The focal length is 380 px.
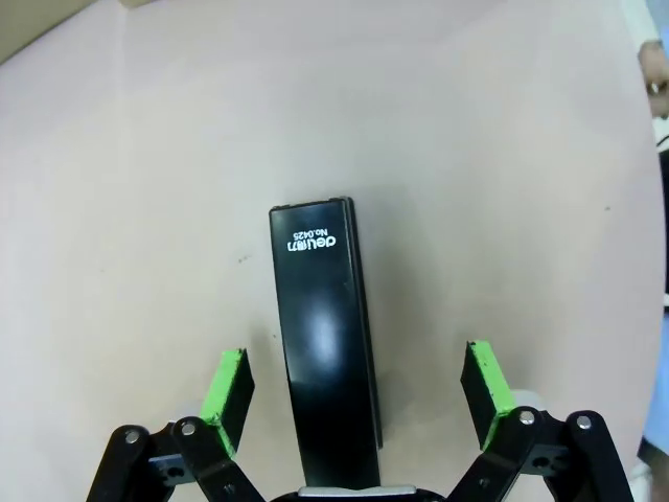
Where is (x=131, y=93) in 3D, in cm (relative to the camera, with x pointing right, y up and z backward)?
(-10.0, 8.1, -15.8)

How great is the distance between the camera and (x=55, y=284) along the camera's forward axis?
0.563 ft

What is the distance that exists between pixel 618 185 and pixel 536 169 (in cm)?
5.1

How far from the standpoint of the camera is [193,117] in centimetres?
15.8

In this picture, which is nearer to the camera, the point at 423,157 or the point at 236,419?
the point at 236,419

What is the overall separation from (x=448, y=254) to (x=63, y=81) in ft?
0.73

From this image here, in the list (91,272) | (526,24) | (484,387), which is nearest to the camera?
(484,387)

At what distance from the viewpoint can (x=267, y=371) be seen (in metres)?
0.17

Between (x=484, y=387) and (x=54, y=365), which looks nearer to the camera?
(x=484, y=387)

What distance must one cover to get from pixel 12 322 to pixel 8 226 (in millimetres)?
61

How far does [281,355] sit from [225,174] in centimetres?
8.5

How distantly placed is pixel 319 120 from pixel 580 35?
0.478 feet

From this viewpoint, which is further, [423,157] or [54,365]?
[54,365]

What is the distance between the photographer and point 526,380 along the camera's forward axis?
0.541 ft

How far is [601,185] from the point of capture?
15.3 centimetres

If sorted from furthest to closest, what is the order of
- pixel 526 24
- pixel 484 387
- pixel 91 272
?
pixel 91 272
pixel 526 24
pixel 484 387

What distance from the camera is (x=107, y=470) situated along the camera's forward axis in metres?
0.07

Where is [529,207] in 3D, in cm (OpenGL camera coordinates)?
(8.8, 2.3, -15.6)

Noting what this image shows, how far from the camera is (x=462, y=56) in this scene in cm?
14.9

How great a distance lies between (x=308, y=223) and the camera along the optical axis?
12.6 centimetres

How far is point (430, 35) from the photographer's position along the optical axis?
14.9 cm

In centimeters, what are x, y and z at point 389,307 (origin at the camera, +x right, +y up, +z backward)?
(2.4, -2.1, -16.4)

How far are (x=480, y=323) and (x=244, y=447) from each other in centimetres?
13.1
